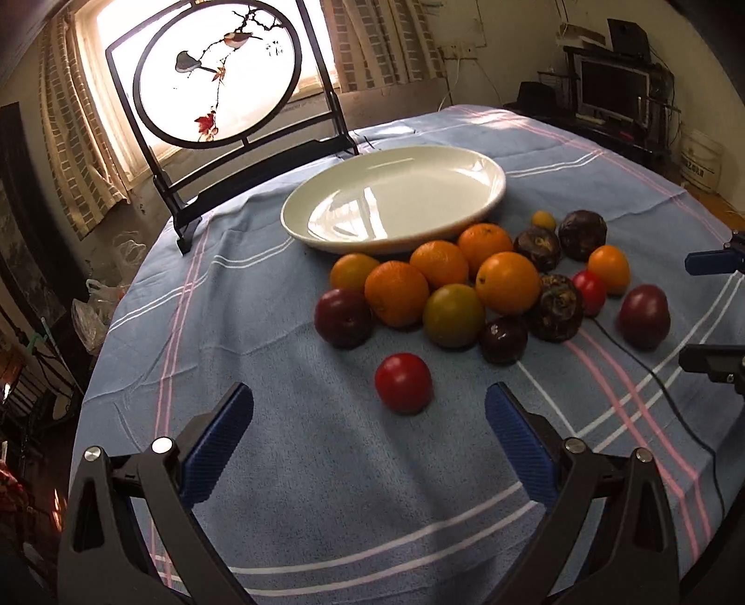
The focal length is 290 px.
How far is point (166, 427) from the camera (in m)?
0.176
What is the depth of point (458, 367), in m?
0.161
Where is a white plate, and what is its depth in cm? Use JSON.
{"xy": [391, 200], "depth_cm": 31.9}
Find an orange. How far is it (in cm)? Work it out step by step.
Location: (396, 291)
Edge pixels: (380, 265), (417, 321)
Apparent size = sqrt((417 - 380)^2 + (321 - 265)^2) = 67 px
Physical size: about 4.3 cm
Depth = focal length * physical size / apparent size = 290 * 4.3 / 67 = 18.6 cm
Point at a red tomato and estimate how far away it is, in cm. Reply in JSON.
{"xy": [402, 377], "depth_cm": 14.2}
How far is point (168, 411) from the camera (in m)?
0.186
